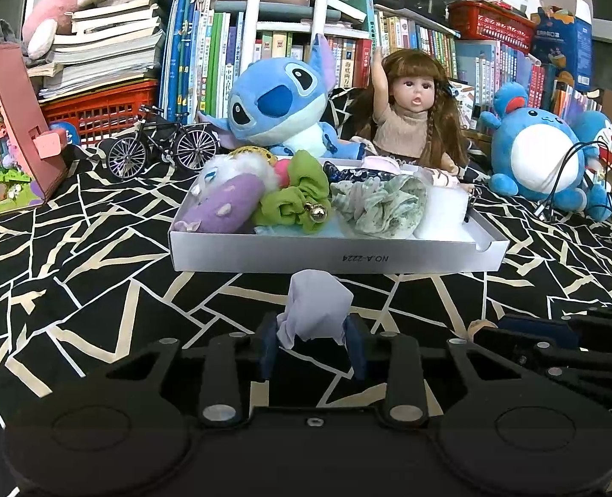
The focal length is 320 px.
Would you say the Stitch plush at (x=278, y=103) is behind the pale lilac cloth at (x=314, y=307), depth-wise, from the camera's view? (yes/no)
Yes.
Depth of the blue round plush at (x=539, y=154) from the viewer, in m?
Approx. 0.427 m.
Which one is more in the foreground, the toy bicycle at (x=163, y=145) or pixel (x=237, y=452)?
Pixel (x=237, y=452).
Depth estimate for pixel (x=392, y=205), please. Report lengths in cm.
Approx. 27.5 cm.
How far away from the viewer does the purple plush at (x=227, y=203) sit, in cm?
Approx. 22.6 cm.
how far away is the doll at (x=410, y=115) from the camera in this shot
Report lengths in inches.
Approx. 17.6 in.
